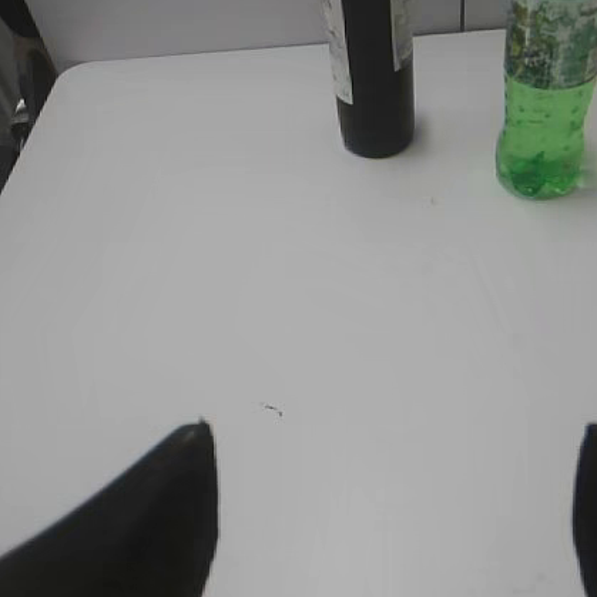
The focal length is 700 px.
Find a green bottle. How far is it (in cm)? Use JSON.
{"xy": [557, 12], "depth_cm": 38.2}
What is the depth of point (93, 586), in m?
0.075
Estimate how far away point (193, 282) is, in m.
0.436
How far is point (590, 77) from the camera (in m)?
0.419
